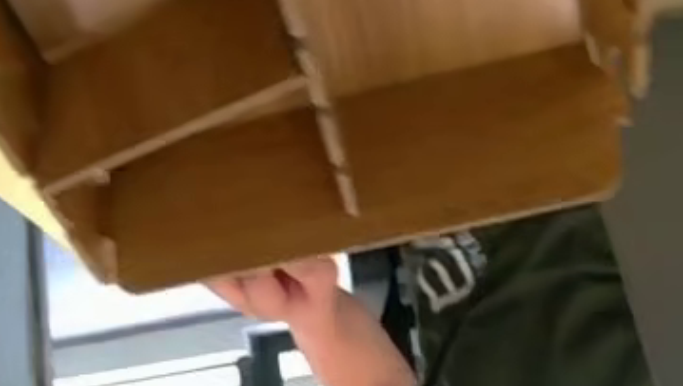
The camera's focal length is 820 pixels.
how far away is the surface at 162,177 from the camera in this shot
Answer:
The distance from the camera to the surface at 162,177 is 32.4 centimeters.
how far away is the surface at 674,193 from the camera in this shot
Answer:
The distance from the camera to the surface at 674,193 is 38.2 centimeters.
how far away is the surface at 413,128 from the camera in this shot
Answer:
The distance from the camera to the surface at 413,128 is 30.9 centimeters.
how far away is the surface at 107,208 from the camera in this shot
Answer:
The distance from the camera to the surface at 107,208 is 32.3 centimeters.
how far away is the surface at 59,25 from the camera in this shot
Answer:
The distance from the camera to the surface at 59,25 is 29.2 centimeters.
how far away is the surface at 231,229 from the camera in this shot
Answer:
The distance from the camera to the surface at 231,229 is 30.8 centimeters.
